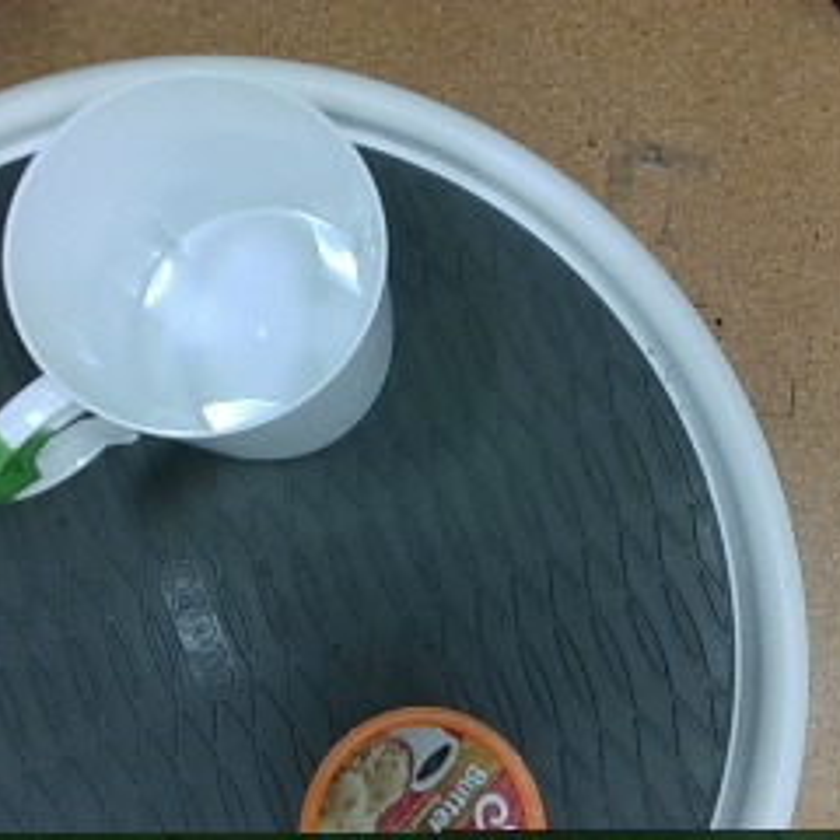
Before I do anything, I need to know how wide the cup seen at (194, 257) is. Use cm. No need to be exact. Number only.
7
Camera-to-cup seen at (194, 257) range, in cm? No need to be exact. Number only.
27
